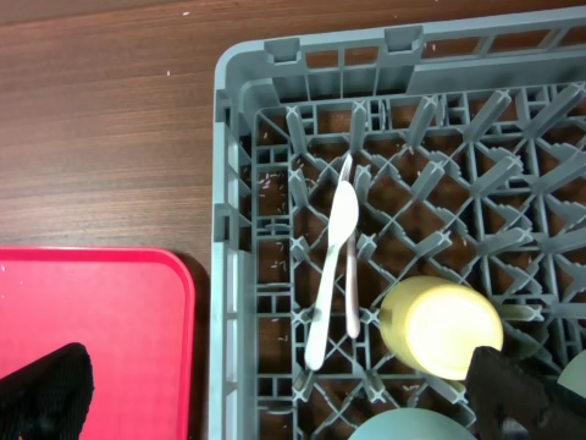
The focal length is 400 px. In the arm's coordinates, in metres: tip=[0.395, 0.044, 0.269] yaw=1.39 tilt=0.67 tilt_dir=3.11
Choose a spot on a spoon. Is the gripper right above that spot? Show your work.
Spoon: pixel (344, 214)
Where the gripper would land: (314, 328)
Gap right in the picture ≈ 0.027 m
Gap up in the picture ≈ 0.090 m
Picture right, in the arm's axes = (cos(yaw), sin(yaw)) = (cos(1.39), sin(1.39)) = (0.180, 0.984)
Picture up, in the arm's axes = (-sin(yaw), cos(yaw)) = (-0.984, 0.180)
Move = gap right · picture right + gap up · picture up = 0.027 · (0.180, 0.984) + 0.090 · (-0.984, 0.180) = (-0.084, 0.043) m
New position = tip + move = (0.395, 0.044) + (-0.084, 0.043) = (0.311, 0.087) m
Length of the move = √((-0.084)² + 0.043²) = 0.094 m
Lined up (within 0.02 m)? 0.094 ≥ 0.02, so no
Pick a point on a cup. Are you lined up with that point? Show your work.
Cup: pixel (438, 318)
Where the gripper would land: (314, 328)
Gap right in the picture ≈ 0.079 m
Gap up in the picture ≈ 0.009 m
Picture right, in the arm's axes = (cos(yaw), sin(yaw)) = (cos(1.39), sin(1.39)) = (0.180, 0.984)
Picture up, in the arm's axes = (-sin(yaw), cos(yaw)) = (-0.984, 0.180)
Move = gap right · picture right + gap up · picture up = 0.079 · (0.180, 0.984) + 0.009 · (-0.984, 0.180) = (0.005, 0.079) m
New position = tip + move = (0.395, 0.044) + (0.005, 0.079) = (0.400, 0.123) m
Length of the move = √(0.005² + 0.079²) = 0.079 m
Lined up (within 0.02 m)? 0.079 ≥ 0.02, so no
